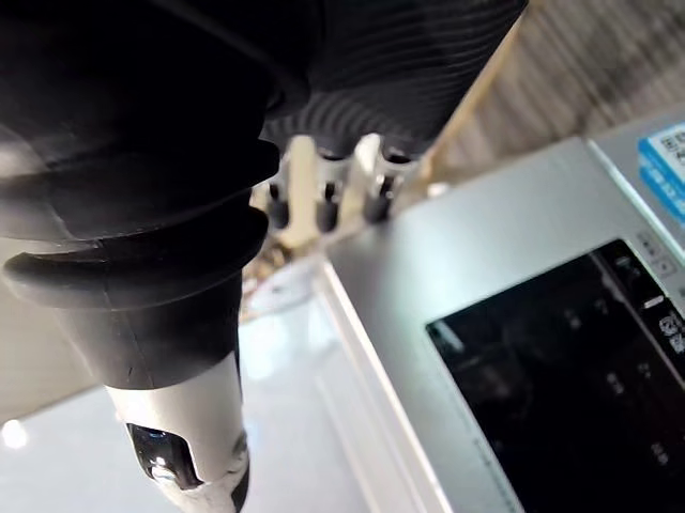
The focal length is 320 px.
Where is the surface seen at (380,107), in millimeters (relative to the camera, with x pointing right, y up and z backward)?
(10, 35, -70)

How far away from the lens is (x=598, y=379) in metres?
0.124

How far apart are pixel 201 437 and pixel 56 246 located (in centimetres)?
4.7

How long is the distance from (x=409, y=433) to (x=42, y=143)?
4.99 inches

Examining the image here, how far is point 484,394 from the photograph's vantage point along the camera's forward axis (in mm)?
119

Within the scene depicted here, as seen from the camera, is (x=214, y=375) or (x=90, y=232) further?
(x=214, y=375)

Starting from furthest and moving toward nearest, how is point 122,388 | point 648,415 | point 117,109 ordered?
point 648,415
point 122,388
point 117,109

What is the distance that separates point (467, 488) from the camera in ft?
0.382

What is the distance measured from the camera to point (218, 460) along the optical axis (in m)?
0.074

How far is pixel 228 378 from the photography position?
69 mm

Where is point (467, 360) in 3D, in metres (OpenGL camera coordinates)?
(0.050, -0.034, -0.122)

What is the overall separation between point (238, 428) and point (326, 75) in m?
0.079

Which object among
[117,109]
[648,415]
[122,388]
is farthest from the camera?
[648,415]

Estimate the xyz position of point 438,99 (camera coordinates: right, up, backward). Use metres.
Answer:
(0.022, 0.035, -0.067)

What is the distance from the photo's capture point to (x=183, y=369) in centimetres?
6.2

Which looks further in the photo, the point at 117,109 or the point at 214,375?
the point at 214,375

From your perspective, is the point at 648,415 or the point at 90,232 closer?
the point at 90,232

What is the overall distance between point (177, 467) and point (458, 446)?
3.75 inches

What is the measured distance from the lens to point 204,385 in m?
0.066

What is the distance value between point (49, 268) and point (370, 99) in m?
0.065

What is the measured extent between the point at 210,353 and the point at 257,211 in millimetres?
30

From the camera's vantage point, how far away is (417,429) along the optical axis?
118 millimetres

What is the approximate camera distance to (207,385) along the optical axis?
0.066 m
